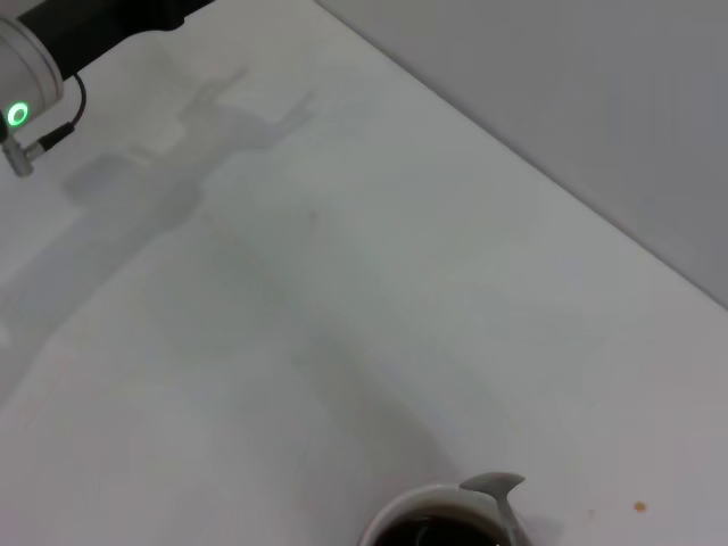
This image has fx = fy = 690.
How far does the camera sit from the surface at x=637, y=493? about 39.2 cm
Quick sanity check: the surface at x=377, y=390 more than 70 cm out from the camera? nope
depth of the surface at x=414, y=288 about 47.7 cm
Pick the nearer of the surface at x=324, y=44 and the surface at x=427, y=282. the surface at x=427, y=282
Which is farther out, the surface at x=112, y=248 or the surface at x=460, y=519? the surface at x=112, y=248
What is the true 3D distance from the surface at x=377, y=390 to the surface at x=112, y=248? about 21.8 cm
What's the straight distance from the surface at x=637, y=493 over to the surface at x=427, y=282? about 18.4 cm
